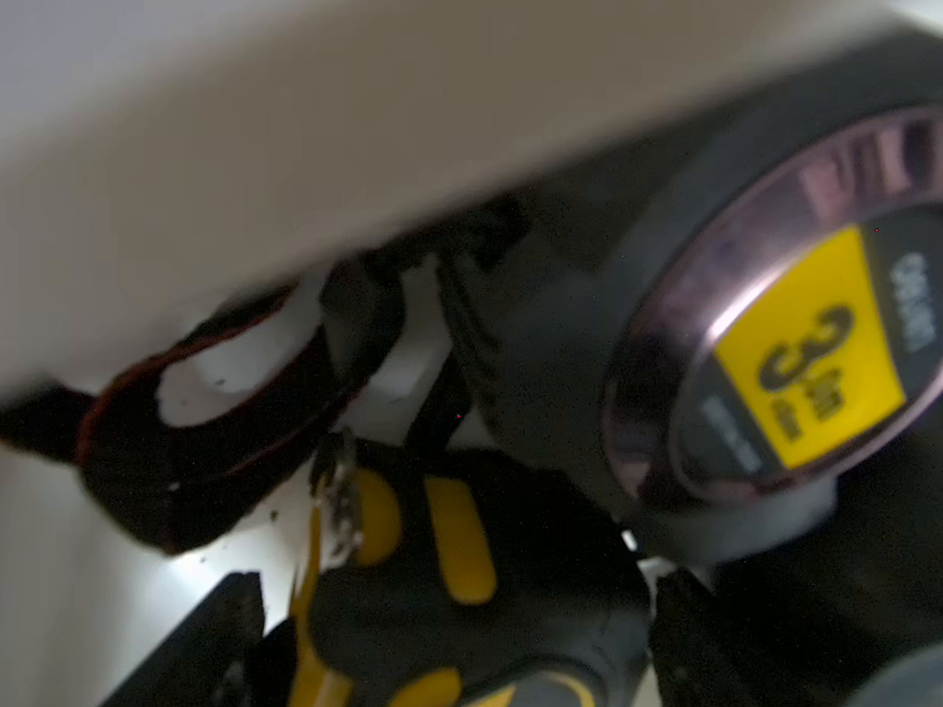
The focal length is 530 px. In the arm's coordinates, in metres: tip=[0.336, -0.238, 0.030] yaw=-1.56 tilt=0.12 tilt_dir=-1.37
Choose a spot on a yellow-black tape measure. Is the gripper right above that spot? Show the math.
Yellow-black tape measure: pixel (472, 678)
Spot straight below the gripper: (459, 590)
Offset right in the picture ≈ -0.001 m
Offset up in the picture ≈ 0.009 m (as if seen from straight overhead; perspective puts the point's pixel below the landing spot)
Picture right, in the arm's axes = (cos(yaw), sin(yaw)) = (cos(-1.56), sin(-1.56)) = (0.011, -1.000)
Picture up, in the arm's axes = (-sin(yaw), cos(yaw)) = (1.000, 0.011)
Move = offset right × picture right + offset up × picture up = -0.001 × (0.011, -1.000) + 0.009 × (1.000, 0.011) = (0.009, 0.001) m
Target = tip + move = (0.336, -0.238) + (0.009, 0.001) = (0.345, -0.237) m
Distance to move = √(0.009² + 0.001²) = 0.009 m
Lined up (within 0.02 m)? 0.009 < 0.02, so yes
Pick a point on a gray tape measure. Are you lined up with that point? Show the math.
Gray tape measure: pixel (804, 355)
Spot straight below the gripper: (459, 590)
Offset right in the picture ≈ 0.031 m
Offset up in the picture ≈ 0.059 m
Picture right, in the arm's axes = (cos(yaw), sin(yaw)) = (cos(-1.56), sin(-1.56)) = (0.011, -1.000)
Picture up, in the arm's axes = (-sin(yaw), cos(yaw)) = (1.000, 0.011)
Move = offset right × picture right + offset up × picture up = 0.031 × (0.011, -1.000) + 0.059 × (1.000, 0.011) = (0.059, -0.030) m
Target = tip + move = (0.336, -0.238) + (0.059, -0.030) = (0.395, -0.268) m
Distance to move = √(0.059² + (-0.030)²) = 0.066 m
Lined up (within 0.02 m)? 0.066 ≥ 0.02, so no
